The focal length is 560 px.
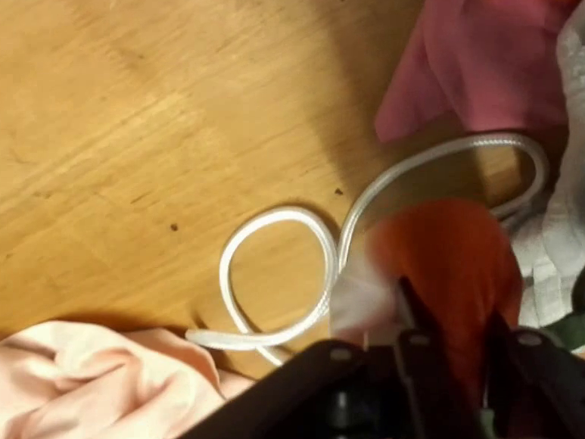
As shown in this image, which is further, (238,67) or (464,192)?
(464,192)

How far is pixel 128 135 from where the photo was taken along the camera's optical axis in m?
0.279

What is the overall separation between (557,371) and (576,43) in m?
0.130

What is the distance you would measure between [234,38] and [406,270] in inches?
5.52

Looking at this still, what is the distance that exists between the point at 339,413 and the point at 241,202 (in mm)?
190

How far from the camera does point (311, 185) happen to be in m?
0.286

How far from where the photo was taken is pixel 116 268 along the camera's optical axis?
1.087 feet

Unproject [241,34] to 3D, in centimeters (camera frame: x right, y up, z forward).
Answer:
(-2.1, 7.9, 24.4)

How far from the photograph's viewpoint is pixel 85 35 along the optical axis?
0.251 m

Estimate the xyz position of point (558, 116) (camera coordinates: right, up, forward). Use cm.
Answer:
(12.0, 4.6, 24.3)

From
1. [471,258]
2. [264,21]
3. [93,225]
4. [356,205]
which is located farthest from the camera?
[93,225]

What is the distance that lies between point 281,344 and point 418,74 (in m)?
0.197

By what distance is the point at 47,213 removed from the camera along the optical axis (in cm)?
31.1

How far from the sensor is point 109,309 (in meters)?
0.352

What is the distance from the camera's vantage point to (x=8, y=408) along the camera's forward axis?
0.356 metres

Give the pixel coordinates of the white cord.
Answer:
[495, 139]

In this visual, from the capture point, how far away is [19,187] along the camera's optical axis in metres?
0.302

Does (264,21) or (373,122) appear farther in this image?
(373,122)

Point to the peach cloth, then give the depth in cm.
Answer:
[98,404], 35.0 cm
